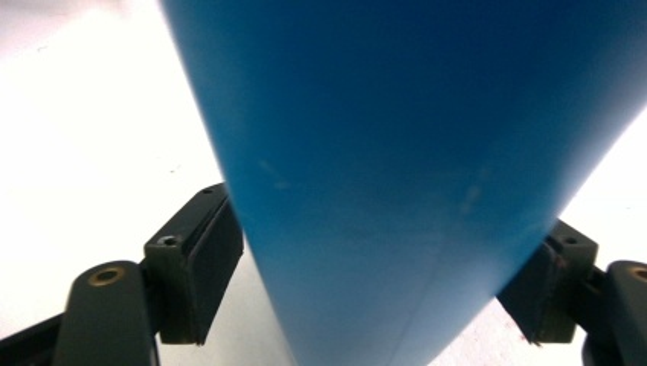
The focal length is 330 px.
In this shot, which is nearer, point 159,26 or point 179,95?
point 179,95

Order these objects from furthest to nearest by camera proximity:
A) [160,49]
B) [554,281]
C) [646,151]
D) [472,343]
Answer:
[160,49] → [646,151] → [472,343] → [554,281]

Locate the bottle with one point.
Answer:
(397,138)

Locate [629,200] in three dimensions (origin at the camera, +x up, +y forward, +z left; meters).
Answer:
(-0.009, 0.171, -0.160)

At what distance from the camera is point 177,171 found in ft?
0.602

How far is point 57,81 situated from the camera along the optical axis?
0.231 metres

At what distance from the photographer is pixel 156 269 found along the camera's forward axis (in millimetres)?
65

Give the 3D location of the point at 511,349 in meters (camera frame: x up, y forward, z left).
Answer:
(-0.066, 0.129, -0.075)

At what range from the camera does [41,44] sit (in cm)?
25.9

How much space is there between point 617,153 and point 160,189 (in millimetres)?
259

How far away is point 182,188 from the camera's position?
176 mm

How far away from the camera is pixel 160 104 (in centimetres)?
21.6

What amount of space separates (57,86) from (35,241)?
0.127 meters

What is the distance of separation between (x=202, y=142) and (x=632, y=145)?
0.833ft

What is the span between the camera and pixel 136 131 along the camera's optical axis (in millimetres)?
202

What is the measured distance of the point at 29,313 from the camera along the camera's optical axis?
13.9 cm

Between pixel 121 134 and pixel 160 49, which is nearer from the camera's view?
pixel 121 134

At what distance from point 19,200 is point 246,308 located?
0.454ft
